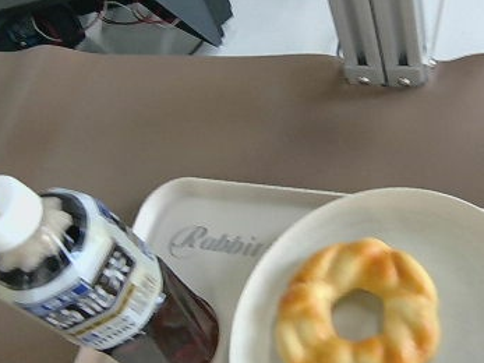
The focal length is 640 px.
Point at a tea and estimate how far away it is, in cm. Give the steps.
Location: (84, 286)
Edges: (57, 330), (121, 220)
Size in pixels = sqrt((121 - 57)^2 + (330 - 220)^2) = 127 px
Physical size ≈ 6.1 cm
Depth = focal length * physical size / size in pixels = 640 * 6.1 / 127 = 30.7 cm
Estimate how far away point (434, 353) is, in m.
0.391
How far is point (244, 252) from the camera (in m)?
0.481
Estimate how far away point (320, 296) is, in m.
0.412
